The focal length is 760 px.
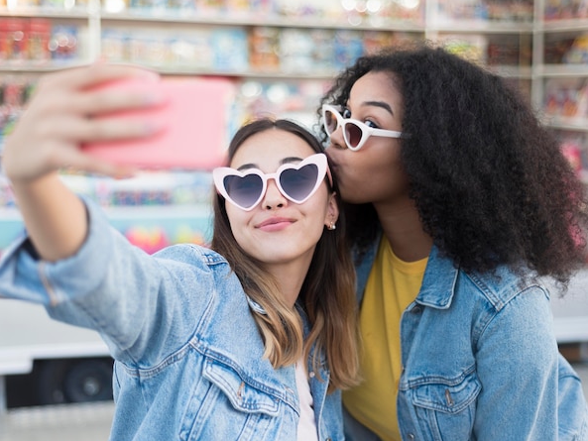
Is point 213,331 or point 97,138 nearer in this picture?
point 97,138

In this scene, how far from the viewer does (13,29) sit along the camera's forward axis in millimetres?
4589

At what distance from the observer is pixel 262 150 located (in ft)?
5.11

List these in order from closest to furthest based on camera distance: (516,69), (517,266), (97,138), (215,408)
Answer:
(97,138)
(215,408)
(517,266)
(516,69)

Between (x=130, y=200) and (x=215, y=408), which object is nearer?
(x=215, y=408)

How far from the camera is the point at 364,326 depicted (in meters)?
1.89

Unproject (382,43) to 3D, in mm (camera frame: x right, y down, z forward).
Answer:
(616, -1239, 5278)

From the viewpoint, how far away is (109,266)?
0.96 metres

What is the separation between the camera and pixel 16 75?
15.6 ft

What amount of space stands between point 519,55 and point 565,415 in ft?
14.7

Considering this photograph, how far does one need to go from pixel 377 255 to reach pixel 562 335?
2143 mm

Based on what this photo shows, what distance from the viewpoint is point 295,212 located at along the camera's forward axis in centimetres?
151

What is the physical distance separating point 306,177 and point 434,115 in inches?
12.6

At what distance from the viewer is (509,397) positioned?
1.56m

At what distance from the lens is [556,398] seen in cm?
162

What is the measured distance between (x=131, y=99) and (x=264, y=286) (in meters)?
0.75

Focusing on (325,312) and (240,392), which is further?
(325,312)

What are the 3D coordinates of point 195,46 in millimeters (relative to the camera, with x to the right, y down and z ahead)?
(-649, -1155, 5000)

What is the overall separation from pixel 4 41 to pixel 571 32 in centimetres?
392

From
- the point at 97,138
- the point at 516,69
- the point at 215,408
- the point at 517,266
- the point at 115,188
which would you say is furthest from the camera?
the point at 516,69

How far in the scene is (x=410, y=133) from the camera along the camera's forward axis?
165 cm

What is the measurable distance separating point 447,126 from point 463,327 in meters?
0.43

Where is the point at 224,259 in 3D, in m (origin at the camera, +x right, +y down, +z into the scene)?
(-0.13, 0.07, 1.45)
